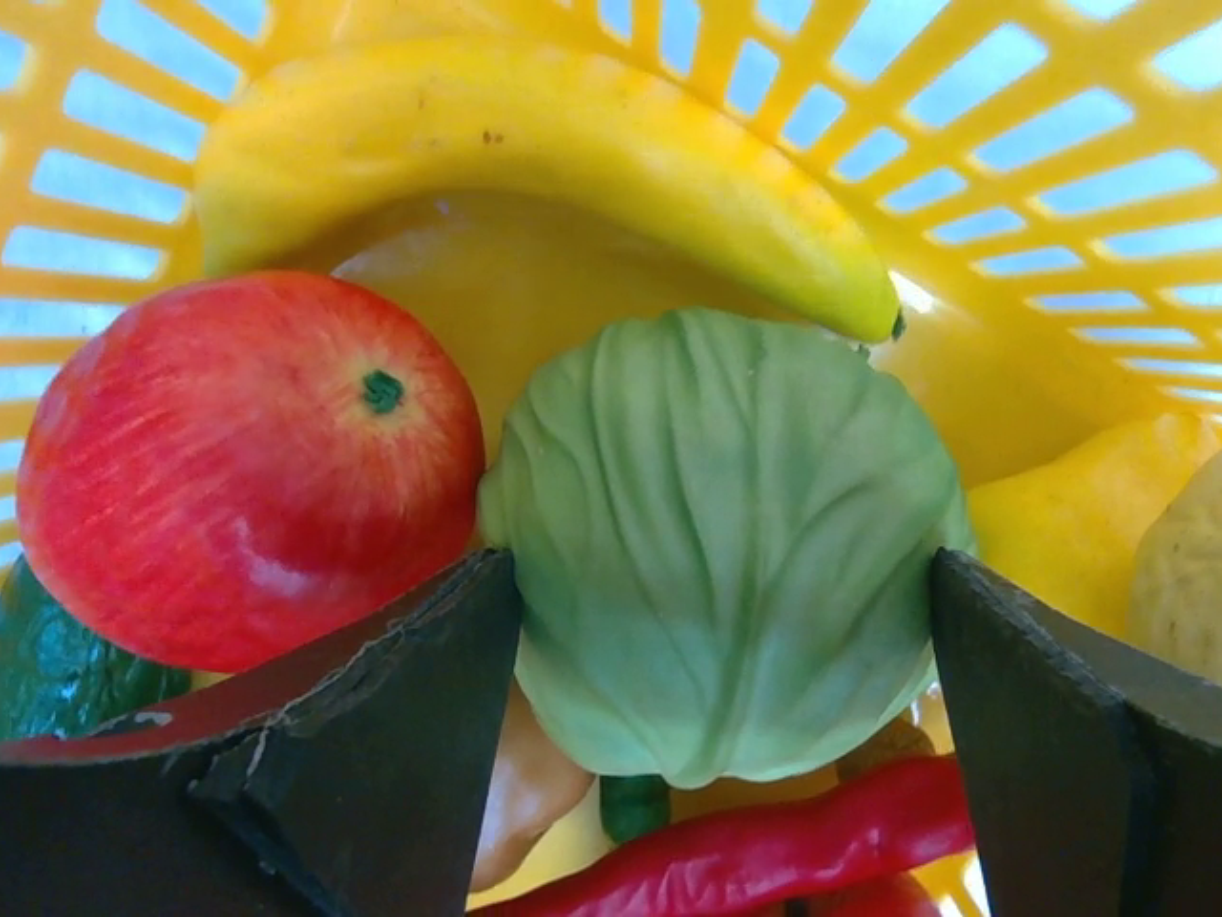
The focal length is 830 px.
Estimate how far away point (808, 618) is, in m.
0.134
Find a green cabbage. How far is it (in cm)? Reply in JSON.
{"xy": [715, 518], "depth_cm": 13.2}
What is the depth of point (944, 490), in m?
0.143
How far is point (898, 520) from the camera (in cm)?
13.8
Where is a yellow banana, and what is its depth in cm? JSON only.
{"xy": [543, 155], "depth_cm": 17.1}
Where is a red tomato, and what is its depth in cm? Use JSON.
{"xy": [241, 459], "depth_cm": 12.8}
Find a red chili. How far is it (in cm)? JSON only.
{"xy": [776, 839], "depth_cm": 19.7}
